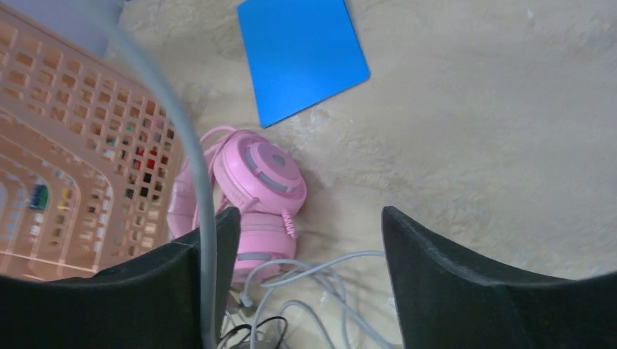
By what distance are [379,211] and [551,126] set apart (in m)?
0.173

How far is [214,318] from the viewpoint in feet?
0.351

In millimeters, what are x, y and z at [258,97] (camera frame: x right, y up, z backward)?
(-79, 118, -449)

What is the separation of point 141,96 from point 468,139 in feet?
1.392

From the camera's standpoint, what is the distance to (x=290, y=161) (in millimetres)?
354

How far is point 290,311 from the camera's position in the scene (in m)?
0.349

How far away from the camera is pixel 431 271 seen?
3.39 inches

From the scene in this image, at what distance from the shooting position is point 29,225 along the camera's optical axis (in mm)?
520

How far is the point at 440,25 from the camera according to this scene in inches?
13.94

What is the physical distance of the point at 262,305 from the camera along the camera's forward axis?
35.7 cm

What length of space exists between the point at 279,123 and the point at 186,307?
358 mm

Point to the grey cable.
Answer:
(191, 160)

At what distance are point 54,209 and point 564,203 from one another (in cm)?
65.0

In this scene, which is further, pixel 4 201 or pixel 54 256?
pixel 4 201

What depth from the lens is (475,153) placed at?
0.303m

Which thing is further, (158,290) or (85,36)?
(85,36)

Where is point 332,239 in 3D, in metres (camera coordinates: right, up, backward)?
(0.019, -0.066, -0.348)

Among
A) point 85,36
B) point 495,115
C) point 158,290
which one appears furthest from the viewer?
point 85,36
